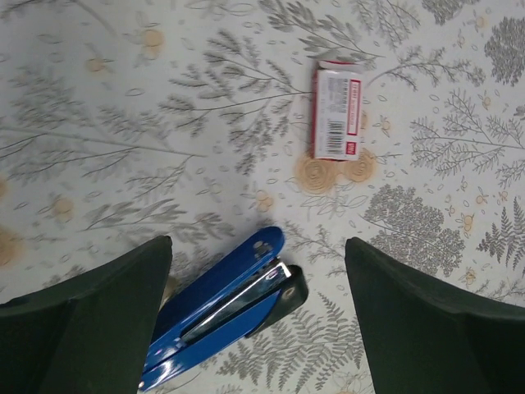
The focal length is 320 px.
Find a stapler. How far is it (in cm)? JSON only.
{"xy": [258, 320], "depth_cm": 24.2}
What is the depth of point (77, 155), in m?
0.216
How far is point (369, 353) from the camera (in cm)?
11.5
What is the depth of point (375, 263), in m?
0.109
